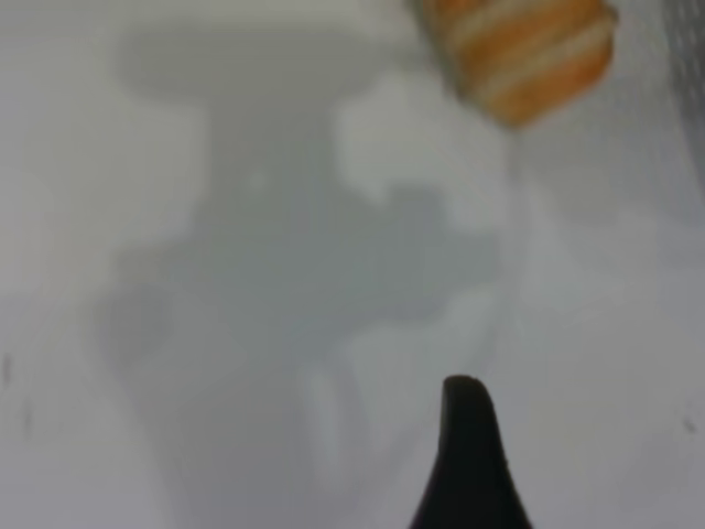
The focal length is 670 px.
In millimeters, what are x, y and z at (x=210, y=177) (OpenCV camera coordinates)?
(-60, -38, 272)

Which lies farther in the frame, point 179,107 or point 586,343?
point 586,343

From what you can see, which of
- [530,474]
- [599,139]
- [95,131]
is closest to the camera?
[95,131]

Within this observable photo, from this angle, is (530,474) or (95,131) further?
(530,474)

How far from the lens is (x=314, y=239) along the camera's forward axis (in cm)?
28.2

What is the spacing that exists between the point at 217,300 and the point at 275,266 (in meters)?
0.03

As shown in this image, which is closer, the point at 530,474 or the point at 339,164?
the point at 339,164

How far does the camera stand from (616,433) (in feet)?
1.05

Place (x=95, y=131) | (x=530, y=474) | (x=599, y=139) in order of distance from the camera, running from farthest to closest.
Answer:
(x=530, y=474), (x=599, y=139), (x=95, y=131)

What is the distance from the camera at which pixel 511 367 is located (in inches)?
12.02

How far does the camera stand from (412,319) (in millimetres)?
295

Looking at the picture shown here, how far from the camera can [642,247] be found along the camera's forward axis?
301 millimetres

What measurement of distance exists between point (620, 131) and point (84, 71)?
21.8 centimetres

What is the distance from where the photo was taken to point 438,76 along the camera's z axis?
275 millimetres

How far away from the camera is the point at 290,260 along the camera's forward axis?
28.2 centimetres

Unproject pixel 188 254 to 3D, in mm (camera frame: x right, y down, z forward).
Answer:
(-70, -8, 277)

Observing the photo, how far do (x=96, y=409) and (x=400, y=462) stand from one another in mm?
134

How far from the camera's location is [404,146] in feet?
0.92

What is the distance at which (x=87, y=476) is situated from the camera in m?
0.29

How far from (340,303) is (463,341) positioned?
2.27 inches

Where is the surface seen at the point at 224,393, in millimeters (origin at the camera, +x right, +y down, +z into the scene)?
(-58, 52, 291)

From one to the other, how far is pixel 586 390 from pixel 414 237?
0.11 m

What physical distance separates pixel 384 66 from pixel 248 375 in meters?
0.14
